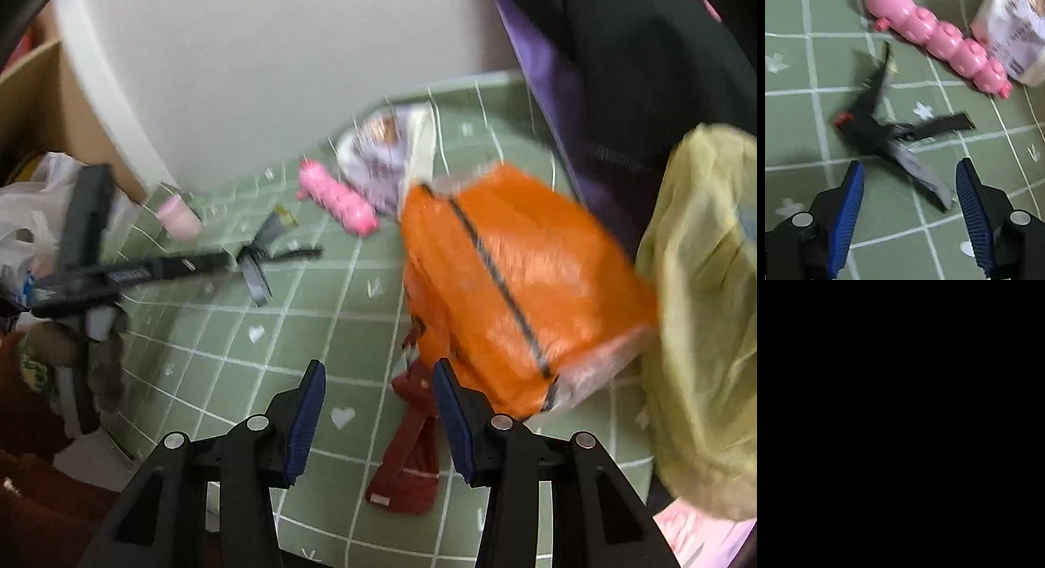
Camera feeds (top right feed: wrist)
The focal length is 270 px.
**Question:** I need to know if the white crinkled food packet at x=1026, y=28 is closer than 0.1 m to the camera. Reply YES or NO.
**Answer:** NO

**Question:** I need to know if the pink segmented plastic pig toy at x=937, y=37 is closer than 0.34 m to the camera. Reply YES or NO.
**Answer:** YES

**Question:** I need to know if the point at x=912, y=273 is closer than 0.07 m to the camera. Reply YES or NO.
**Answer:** NO

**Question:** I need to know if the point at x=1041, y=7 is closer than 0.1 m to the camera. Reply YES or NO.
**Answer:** NO

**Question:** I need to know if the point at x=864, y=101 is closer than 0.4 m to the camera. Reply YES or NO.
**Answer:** YES

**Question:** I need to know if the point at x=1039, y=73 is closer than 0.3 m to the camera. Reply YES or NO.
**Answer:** YES

